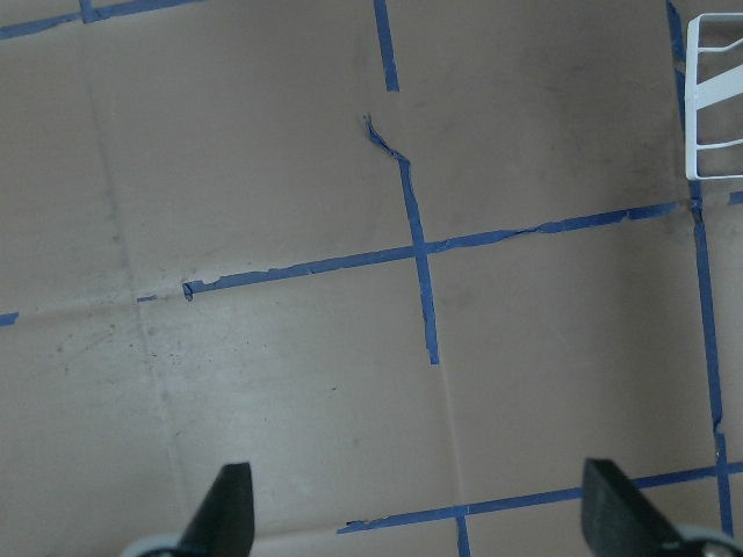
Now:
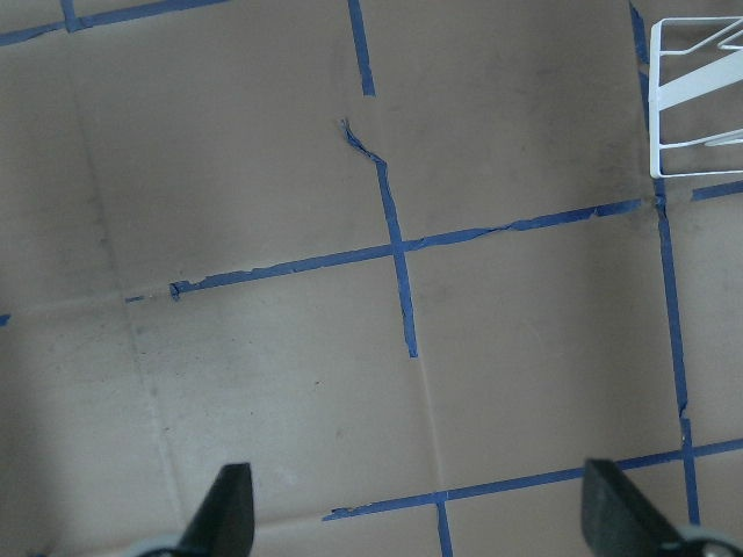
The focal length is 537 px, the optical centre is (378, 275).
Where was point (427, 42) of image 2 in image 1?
[454, 36]
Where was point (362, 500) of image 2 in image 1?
[379, 513]
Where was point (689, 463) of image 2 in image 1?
[723, 480]
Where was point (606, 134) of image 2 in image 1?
[640, 133]
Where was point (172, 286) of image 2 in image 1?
[185, 285]
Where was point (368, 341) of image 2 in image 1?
[388, 347]
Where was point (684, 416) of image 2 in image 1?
[718, 430]
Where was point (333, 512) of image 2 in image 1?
[348, 525]
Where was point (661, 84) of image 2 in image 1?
[698, 82]
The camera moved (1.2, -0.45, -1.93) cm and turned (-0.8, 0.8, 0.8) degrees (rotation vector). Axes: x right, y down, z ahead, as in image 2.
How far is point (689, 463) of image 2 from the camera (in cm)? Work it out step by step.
Same point in image 1: (723, 480)
Lens distortion: small
Corrected for the turn = (723, 480) rotated by (0.8, -0.8, -0.8) degrees = (714, 465)
Shift in x = 714 - 689 = 25 px
Pixels from centre = 714 - 378 = 336 px
Depth = (focal length × move right - pixels from centre × move ahead) / shift = (537 × 1.2 - 336 × (-1.93)) / 25 = (644.4 - (-648.48)) / 25 = 1292.88 / 25 = 51.7 cm
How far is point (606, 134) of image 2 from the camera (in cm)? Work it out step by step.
Same point in image 1: (640, 133)
Lens distortion: small
Corrected for the turn = (640, 133) rotated by (0.8, -0.8, -0.8) degrees = (630, 122)
Shift in x = 630 - 606 = 24 px
Pixels from centre = 630 - 378 = 252 px
Depth = (focal length × move right - pixels from centre × move ahead) / shift = (537 × 1.2 - 252 × (-1.93)) / 24 = (644.4 - (-486.36)) / 24 = 1130.76 / 24 = 47.1 cm
